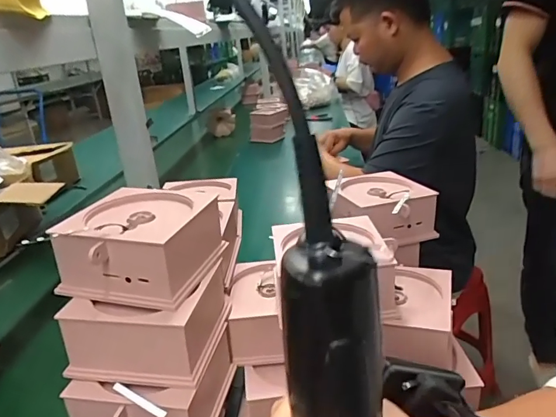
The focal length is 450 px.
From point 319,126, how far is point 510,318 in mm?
1030

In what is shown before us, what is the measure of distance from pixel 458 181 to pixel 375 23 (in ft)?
1.415

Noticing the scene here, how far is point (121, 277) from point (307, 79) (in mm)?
2016

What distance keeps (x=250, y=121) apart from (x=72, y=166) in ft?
2.184

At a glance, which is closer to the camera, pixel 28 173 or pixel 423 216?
pixel 423 216

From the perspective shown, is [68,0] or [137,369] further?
[68,0]

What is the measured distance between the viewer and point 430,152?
948 mm

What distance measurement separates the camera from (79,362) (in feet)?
1.158

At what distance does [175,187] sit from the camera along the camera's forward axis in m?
0.618

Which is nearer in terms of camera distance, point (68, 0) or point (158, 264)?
point (158, 264)

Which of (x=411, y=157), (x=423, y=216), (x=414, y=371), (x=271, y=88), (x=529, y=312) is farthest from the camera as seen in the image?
(x=271, y=88)

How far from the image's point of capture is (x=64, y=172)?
1350 millimetres

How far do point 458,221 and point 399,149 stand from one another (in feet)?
1.200

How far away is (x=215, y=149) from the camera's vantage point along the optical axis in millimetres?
1827

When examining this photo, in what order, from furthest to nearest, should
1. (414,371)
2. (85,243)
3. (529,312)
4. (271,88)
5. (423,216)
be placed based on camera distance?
1. (271,88)
2. (529,312)
3. (423,216)
4. (85,243)
5. (414,371)

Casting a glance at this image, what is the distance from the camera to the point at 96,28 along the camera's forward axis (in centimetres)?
59.7

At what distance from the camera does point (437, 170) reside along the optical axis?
40.12 inches

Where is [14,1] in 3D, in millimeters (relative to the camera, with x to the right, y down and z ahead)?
(-245, -193, 417)

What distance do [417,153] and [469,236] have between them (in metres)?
0.338

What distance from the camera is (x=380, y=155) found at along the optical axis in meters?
0.950

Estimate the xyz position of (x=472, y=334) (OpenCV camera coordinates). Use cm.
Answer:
(60.6, 39.3, 139.9)

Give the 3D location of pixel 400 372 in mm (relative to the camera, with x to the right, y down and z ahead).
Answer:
(82, 109, 298)

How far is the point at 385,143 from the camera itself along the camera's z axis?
94.0 centimetres
